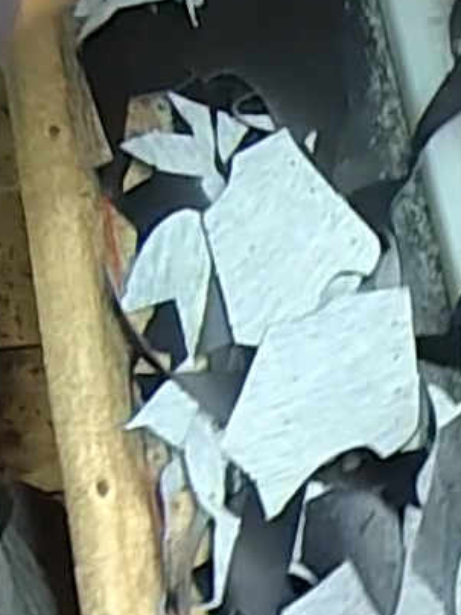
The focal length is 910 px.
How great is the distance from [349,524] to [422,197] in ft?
0.66

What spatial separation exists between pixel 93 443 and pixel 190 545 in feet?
0.24

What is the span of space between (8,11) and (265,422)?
0.25 m

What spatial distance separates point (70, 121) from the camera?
1.690 ft

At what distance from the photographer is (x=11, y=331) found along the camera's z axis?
1400 mm

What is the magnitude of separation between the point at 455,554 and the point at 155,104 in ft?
1.02

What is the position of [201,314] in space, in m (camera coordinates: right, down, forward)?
(-0.016, 0.004, 0.512)

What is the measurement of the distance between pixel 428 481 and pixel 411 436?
0.091 ft

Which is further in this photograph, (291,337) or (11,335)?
(11,335)

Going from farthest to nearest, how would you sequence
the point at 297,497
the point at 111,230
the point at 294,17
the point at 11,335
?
the point at 11,335 → the point at 294,17 → the point at 111,230 → the point at 297,497

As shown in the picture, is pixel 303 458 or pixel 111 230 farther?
pixel 111 230

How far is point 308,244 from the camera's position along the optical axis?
53.2cm

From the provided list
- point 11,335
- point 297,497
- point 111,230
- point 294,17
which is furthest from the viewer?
point 11,335

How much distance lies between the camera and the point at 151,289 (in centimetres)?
51.3

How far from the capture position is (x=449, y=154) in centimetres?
52.2

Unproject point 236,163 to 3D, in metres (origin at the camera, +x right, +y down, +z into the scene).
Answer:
(0.004, -0.083, 0.536)

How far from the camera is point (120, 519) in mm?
450

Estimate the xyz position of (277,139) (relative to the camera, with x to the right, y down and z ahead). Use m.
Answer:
(0.028, -0.099, 0.545)

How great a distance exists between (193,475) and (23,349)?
94.2cm

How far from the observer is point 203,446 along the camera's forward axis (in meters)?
0.48

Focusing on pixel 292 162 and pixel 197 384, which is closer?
pixel 197 384

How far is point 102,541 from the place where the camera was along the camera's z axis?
1.453ft

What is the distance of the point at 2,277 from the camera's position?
141.5 cm
